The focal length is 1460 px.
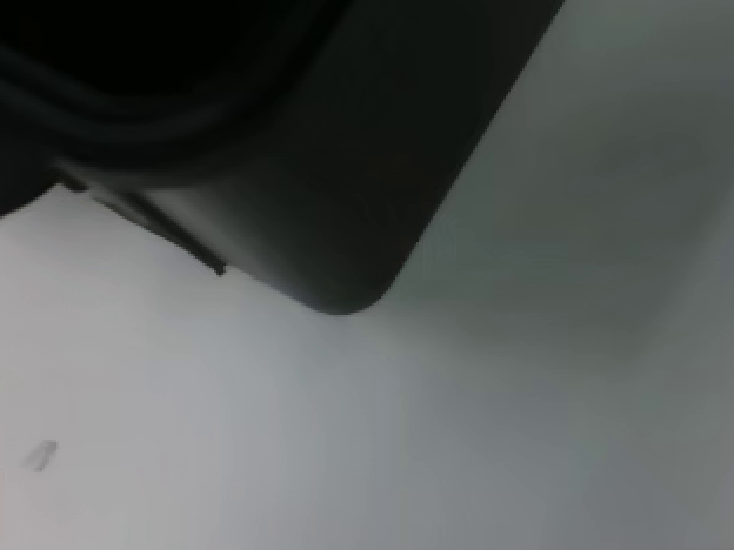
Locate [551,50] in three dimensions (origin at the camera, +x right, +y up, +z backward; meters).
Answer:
(0.029, 0.036, -0.229)

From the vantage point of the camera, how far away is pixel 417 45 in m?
0.164

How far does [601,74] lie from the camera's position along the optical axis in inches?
9.00

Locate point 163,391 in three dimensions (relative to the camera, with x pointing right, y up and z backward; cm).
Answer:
(-3.2, -1.8, -22.9)

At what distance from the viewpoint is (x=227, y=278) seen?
230 mm

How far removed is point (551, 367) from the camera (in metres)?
0.223

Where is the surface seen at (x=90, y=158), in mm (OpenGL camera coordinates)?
(-25, 11, -133)

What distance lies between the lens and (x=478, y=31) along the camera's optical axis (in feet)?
0.618

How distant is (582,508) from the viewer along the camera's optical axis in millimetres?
220

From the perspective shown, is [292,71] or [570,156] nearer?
[292,71]

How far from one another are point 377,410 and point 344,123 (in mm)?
80

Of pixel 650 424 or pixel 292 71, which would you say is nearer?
pixel 292 71

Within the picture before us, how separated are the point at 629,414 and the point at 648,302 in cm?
1.7

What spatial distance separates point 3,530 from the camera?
0.229 meters

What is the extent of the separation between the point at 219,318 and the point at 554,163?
2.27 inches

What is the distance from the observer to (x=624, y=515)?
219 mm

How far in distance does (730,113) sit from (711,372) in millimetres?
40

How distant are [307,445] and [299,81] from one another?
0.328 ft

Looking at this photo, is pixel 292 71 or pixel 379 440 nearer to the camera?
pixel 292 71

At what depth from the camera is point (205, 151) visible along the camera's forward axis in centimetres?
13.4

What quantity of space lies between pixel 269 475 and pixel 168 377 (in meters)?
0.022
